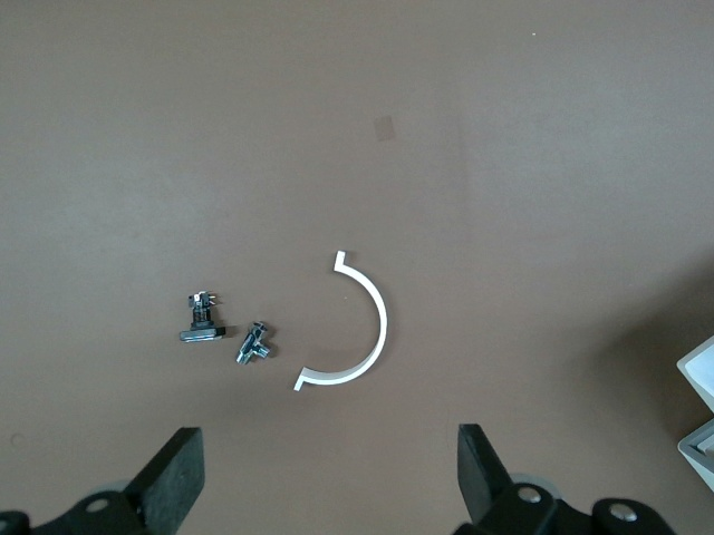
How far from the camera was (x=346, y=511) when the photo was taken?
60.5 cm

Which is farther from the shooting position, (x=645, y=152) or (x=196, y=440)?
(x=645, y=152)

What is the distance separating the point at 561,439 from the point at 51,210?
76.2 centimetres

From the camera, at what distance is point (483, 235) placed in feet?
1.826

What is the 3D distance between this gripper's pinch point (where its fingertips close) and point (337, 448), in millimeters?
470

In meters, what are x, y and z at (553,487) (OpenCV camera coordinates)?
(0.261, 0.291, 0.579)

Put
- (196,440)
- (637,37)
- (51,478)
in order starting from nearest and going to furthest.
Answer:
1. (196,440)
2. (637,37)
3. (51,478)

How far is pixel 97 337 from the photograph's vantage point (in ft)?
1.988

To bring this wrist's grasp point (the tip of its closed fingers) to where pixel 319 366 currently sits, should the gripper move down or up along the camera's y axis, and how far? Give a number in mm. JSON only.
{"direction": "down", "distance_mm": 65}

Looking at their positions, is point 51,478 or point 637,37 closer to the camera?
point 637,37

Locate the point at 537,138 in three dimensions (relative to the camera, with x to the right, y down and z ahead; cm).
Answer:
(22.2, -16.8, 54.1)

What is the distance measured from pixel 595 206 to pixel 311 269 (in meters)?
0.371

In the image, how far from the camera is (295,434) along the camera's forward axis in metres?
0.599

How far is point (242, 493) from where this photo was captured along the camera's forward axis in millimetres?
613

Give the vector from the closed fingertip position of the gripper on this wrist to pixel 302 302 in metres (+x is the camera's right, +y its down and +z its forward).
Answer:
(-0.067, -0.022, 0.417)

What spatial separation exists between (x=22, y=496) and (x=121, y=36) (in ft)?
2.209

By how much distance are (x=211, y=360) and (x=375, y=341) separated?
0.229 meters

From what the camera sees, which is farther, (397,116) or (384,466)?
(384,466)

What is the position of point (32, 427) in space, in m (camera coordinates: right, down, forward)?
(-0.478, 0.227, 0.626)

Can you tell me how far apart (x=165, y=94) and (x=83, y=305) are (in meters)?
0.315

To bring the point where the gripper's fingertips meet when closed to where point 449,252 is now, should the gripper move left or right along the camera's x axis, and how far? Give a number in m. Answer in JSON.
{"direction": "right", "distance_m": 0.125}

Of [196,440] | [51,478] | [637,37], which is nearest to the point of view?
[196,440]

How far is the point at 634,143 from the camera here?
53.3cm

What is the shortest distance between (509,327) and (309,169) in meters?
0.332

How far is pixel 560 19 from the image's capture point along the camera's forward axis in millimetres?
525

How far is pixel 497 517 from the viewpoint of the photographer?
0.096 meters

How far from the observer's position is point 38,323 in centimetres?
61.0
